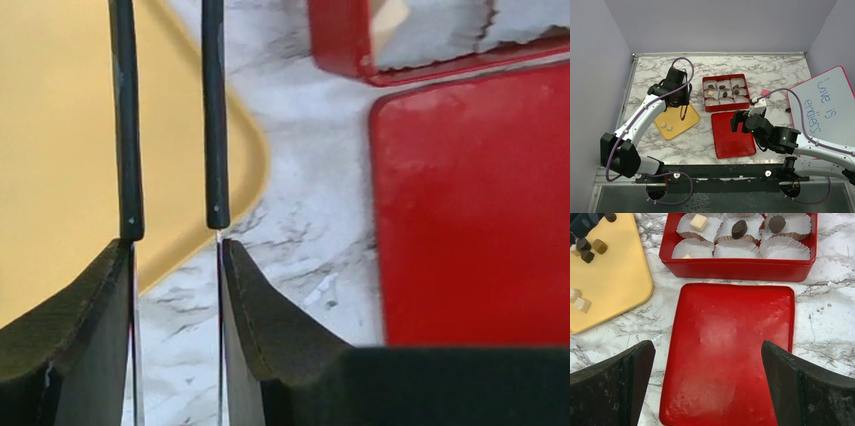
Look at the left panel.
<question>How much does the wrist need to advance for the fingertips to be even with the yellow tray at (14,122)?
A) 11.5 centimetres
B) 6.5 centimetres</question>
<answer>A</answer>
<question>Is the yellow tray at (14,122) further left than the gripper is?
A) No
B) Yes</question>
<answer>B</answer>
